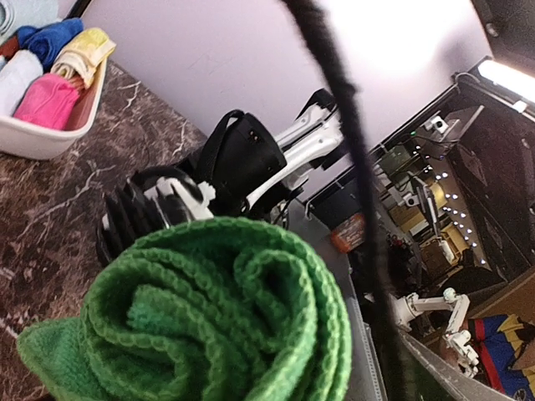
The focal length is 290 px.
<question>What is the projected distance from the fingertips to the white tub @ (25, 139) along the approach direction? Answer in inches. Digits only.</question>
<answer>8</answer>
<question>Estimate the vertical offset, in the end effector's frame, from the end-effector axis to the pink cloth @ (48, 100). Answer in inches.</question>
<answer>up: 4</answer>
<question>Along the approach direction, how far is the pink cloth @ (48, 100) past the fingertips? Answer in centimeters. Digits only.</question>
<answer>27</answer>
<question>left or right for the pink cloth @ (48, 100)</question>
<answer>left</answer>
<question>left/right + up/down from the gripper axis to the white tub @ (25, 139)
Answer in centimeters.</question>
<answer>left: 29, up: 5</answer>
